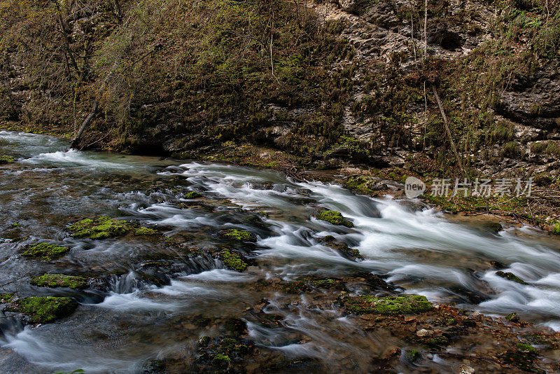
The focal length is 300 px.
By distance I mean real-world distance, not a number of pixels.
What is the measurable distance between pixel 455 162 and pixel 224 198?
6.20m

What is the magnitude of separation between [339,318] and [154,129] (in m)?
10.3

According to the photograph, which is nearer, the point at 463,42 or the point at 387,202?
the point at 387,202

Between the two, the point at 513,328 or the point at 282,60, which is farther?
the point at 282,60

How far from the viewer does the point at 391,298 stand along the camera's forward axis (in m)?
3.51

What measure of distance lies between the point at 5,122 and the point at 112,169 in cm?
1159

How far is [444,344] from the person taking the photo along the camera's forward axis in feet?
9.04

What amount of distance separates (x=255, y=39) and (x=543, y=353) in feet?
36.6

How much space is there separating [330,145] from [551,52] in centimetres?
609

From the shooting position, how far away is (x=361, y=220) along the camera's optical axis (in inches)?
264

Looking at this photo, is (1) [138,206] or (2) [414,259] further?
(1) [138,206]

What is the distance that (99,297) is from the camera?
318 centimetres

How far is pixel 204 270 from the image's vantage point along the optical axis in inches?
156

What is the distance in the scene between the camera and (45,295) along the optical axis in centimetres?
302

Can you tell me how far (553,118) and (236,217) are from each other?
8016mm

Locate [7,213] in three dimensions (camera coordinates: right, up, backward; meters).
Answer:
(-4.55, -0.44, -5.01)

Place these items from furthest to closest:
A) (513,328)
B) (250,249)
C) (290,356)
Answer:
(250,249)
(513,328)
(290,356)

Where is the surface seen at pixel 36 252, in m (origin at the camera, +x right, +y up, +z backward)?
(-3.09, -0.83, -3.80)

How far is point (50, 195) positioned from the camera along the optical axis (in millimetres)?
6137

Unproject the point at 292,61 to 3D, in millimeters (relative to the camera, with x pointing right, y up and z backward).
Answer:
(481, 4667, -11148)

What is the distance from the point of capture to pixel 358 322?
3074 mm

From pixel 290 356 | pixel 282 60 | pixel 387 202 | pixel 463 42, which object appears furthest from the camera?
pixel 282 60

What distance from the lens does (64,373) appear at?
218cm
